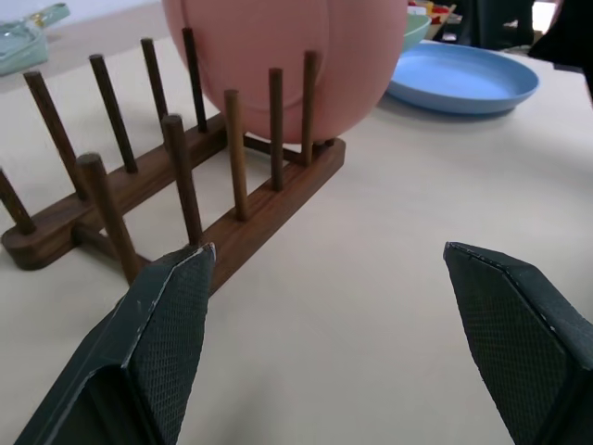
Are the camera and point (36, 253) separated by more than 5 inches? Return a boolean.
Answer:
True
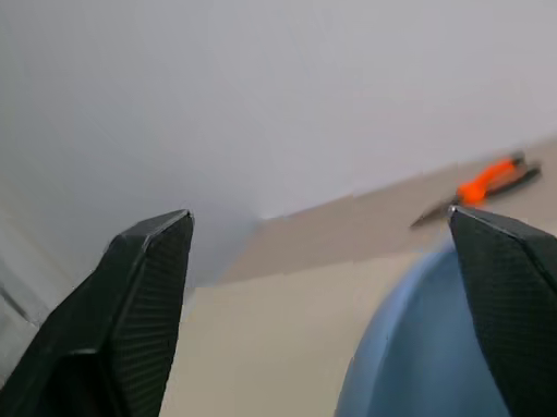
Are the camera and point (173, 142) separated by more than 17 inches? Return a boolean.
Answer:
True
